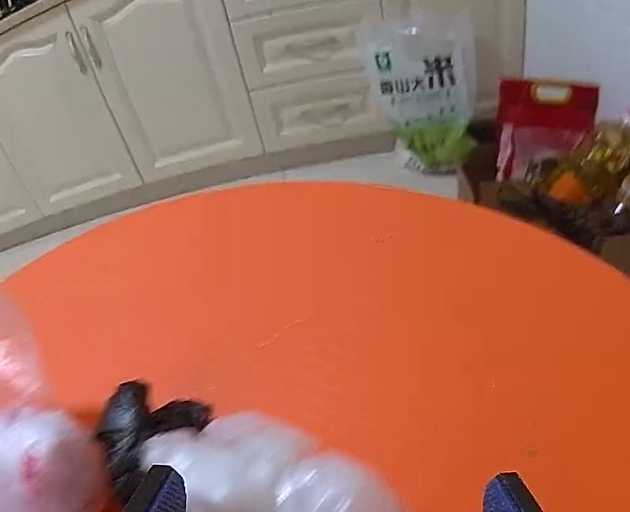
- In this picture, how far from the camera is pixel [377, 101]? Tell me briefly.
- Maybe 1419 millimetres.
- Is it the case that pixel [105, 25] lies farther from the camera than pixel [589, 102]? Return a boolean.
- True
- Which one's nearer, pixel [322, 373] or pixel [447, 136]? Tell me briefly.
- Pixel [322, 373] is nearer.
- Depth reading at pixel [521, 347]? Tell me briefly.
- Depth: 216 millimetres.
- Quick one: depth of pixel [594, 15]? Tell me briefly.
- Roughly 971 millimetres from the viewpoint.
